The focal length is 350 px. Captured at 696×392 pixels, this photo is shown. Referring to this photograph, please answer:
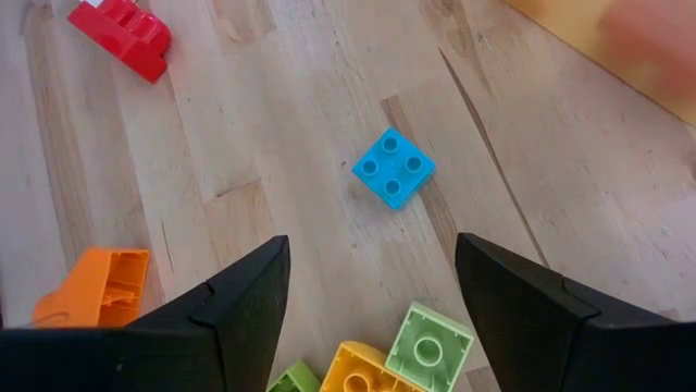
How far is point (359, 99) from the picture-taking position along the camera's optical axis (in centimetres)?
21.7

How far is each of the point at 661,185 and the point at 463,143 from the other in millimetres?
96

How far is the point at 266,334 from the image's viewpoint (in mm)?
84

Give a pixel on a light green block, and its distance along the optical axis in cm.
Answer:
(430,347), 16.8 cm

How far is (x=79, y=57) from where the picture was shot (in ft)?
0.933

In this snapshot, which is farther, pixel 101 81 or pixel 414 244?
pixel 101 81

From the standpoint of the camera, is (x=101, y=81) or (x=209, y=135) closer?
(x=209, y=135)

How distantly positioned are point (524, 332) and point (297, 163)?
0.171 m

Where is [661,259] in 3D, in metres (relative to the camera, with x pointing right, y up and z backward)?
(0.150, -0.031, -0.167)

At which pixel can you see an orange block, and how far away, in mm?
[92, 288], 209 mm

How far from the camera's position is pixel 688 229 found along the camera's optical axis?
0.166m

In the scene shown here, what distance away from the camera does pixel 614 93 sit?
18.2 cm

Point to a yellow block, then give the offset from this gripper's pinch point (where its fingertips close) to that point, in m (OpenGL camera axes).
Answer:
[358, 371], offset (-0.004, -0.069, -0.065)

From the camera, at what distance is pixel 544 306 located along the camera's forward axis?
0.217 feet

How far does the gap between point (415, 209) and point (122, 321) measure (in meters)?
0.198

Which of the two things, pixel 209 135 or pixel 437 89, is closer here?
pixel 437 89

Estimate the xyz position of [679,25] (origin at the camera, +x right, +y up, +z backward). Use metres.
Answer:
(0.128, 0.065, -0.135)

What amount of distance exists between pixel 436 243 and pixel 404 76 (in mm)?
100

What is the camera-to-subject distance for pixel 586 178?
180mm

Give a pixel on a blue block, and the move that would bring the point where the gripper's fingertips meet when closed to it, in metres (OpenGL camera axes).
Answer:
[392,167], offset (0.013, 0.033, -0.076)

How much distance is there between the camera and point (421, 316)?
0.171 metres
